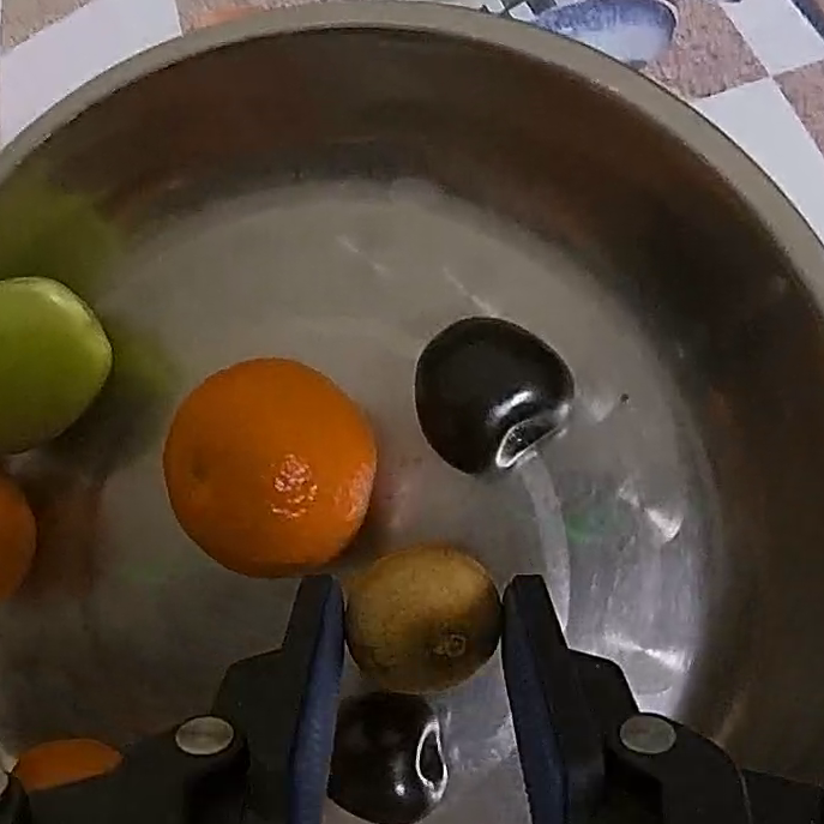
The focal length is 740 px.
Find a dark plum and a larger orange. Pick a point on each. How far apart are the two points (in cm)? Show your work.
Dark plum: pixel (389, 756), depth: about 12.0 cm
Larger orange: pixel (271, 468), depth: about 11.9 cm
Difference in the image plane: about 5.5 cm
Depth difference = 12.0 - 11.9 = 0.1 cm
Distance = sqrt(difference in the image plane^2 + depth difference^2) = sqrt(5.5^2 + 0.1^2) = 5.5 cm
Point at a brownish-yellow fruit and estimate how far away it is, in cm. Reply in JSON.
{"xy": [419, 606], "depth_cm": 11.6}
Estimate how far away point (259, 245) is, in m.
0.162
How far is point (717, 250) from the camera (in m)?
0.121
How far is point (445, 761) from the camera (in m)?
0.138
